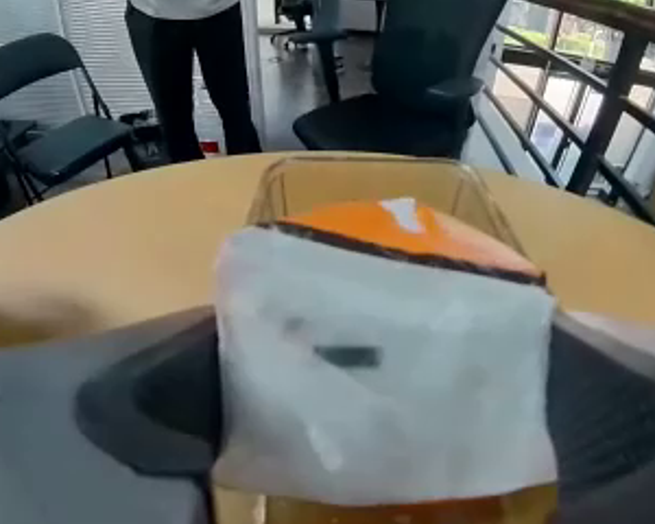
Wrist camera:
depth from camera for the spot at pixel x=99, y=9
A rough figure will do. -> 41 in
depth from camera for the spot at pixel x=642, y=92
A rough figure will do. -> 111 in
depth from camera for the spot at pixel x=164, y=243
A rough figure will do. -> 10 in
depth from camera for the spot at pixel x=118, y=25
A rough figure will do. -> 44 in
depth from camera for the spot at pixel x=640, y=204
A rough figure will do. -> 20 in
depth from camera for the spot at pixel x=88, y=180
A rough figure will do. -> 62 in
Give me the depth of the spot at pixel x=293, y=197. A rough figure will do. -> 7 in
Q: distance between the spot at pixel x=99, y=9 and the spot at pixel x=642, y=92? A rough figure will do. -> 227 in
